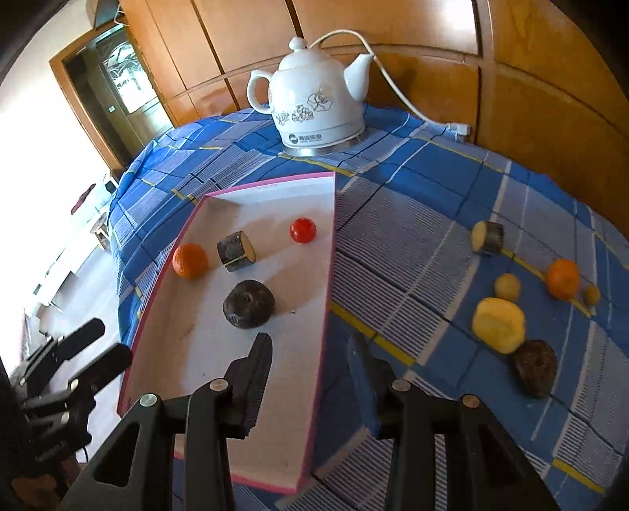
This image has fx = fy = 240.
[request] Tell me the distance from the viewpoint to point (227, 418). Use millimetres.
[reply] 63mm.
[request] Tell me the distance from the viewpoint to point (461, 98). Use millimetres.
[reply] 267mm.
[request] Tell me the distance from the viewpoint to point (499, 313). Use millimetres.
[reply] 141mm.
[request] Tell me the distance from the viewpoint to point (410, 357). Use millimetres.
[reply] 164mm.
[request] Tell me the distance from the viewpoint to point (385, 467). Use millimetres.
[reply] 121mm.
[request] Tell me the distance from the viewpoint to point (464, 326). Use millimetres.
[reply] 166mm.
